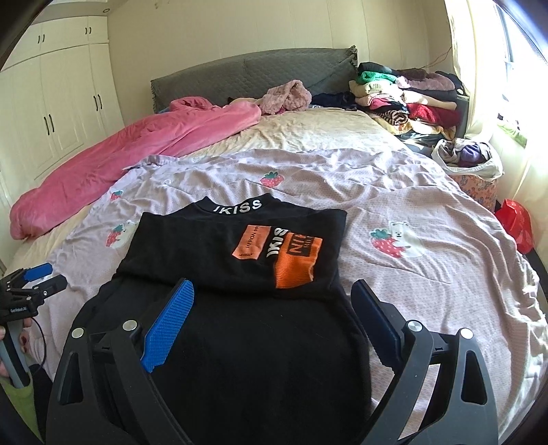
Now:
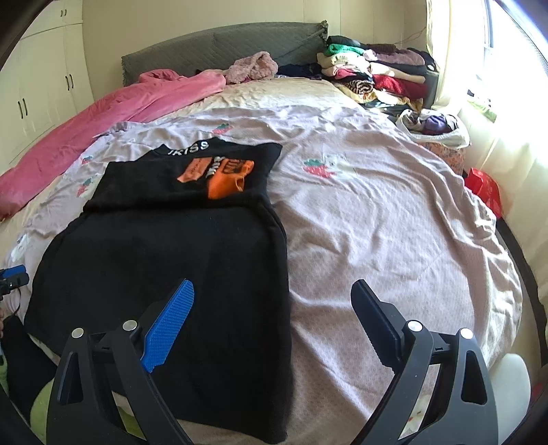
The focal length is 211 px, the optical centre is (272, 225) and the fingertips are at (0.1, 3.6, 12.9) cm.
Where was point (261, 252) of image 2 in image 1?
[344, 363]
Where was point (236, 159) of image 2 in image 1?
[302, 235]
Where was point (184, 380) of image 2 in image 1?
out of view
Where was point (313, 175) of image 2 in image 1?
[383, 253]
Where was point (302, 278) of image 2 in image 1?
[381, 383]
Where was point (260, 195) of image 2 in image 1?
[337, 289]
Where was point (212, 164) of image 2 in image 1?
[274, 238]
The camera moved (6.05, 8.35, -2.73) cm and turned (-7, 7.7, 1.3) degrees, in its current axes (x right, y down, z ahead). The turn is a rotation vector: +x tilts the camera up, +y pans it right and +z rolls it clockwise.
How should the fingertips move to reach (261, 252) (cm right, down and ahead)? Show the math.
Match in image 1: (344, 363)
Lens distortion: too large to triangulate
Estimated depth ≈ 21.5 cm
Right of the camera = (x − centre x) × depth / focal length = (261 − 272) × 21.5 / 211 = -1.1 cm
Down from the camera = (y − centre y) × depth / focal length = (252 − 225) × 21.5 / 211 = 2.8 cm
From the fingertips = (right, down, depth) − fingertips = (-1.1, 2.8, 21.5) − (0.1, 3.6, 12.9) = (-1.2, -0.8, 8.6) cm
Would the fingertips close on that exact spot? no
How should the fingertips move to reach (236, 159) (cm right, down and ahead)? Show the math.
Match in image 1: (302, 235)
Lens distortion: small
With the camera's turn undone = (302, 235) rotated by (7, -7.7, -1.3) degrees = (273, 209)
Shift in y = 209 − 159 = 50 px
Pixels from centre = 209 − 225 = -16 px
Depth = (focal length × move down − pixels from centre × move ahead) / shift = (211 × 8.35 − (-16) × (-2.73)) / 50 = (1761.85 − 43.68) / 50 = 1718.17 / 50 = 34.4 cm
Right of the camera ≈ -6.1 cm
Down from the camera ≈ -11.2 cm
From the fingertips = (right, down, depth) − fingertips = (-6.1, -11.2, 34.4) − (0.1, 3.6, 12.9) = (-6.2, -14.8, 21.5) cm
Would the fingertips close on that exact spot? no
